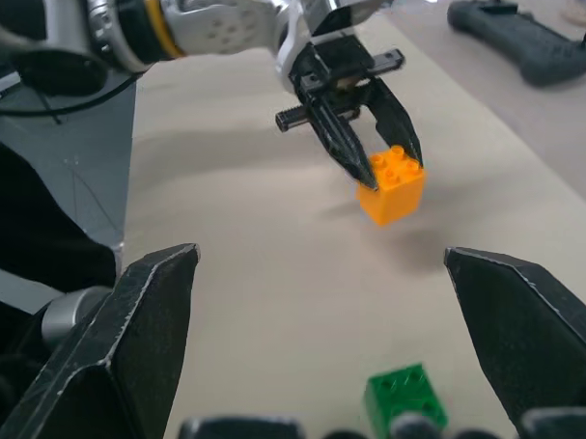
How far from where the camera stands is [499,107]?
414mm

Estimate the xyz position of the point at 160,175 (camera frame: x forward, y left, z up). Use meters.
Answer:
(0.367, 0.126, 0.042)

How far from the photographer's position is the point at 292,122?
28.4cm

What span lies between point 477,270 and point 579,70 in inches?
18.97

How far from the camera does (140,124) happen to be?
426 millimetres

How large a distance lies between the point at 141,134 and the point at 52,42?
0.137 m

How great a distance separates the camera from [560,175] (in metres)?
0.340

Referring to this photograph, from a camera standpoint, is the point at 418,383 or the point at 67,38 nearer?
the point at 418,383

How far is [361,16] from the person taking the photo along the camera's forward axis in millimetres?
253

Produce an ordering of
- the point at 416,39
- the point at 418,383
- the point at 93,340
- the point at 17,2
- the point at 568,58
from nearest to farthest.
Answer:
the point at 93,340 < the point at 418,383 < the point at 17,2 < the point at 568,58 < the point at 416,39

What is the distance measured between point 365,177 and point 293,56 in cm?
11.0

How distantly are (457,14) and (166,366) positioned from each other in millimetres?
626

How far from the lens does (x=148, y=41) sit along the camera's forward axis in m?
0.300

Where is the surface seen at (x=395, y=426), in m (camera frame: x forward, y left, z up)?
(0.053, -0.014, -0.029)

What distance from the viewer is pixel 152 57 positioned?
0.313 metres

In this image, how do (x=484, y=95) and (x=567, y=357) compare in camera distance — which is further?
(x=484, y=95)

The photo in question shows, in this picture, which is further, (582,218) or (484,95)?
(484,95)

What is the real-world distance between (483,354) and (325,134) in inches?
7.54

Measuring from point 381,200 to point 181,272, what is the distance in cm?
18.0

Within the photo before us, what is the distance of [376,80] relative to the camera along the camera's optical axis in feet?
0.916

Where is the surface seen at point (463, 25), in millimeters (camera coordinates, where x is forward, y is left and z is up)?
(546, -245, 279)

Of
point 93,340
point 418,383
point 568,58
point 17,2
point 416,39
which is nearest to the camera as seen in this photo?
point 93,340

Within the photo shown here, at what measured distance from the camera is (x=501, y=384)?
0.263ft
